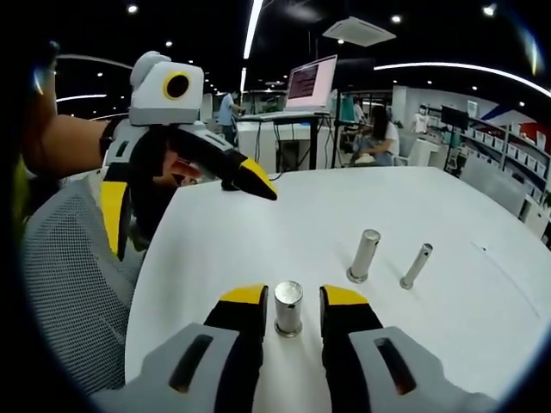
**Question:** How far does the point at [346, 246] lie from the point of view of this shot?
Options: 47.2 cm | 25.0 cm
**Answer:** 25.0 cm

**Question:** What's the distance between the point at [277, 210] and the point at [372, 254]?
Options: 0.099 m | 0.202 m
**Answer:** 0.202 m

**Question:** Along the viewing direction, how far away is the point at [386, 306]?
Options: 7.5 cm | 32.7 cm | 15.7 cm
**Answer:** 15.7 cm

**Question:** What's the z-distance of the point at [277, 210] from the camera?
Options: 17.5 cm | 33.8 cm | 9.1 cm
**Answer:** 33.8 cm

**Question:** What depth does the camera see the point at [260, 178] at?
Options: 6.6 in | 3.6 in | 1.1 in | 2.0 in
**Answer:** 6.6 in

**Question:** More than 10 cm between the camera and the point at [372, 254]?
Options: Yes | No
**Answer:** Yes

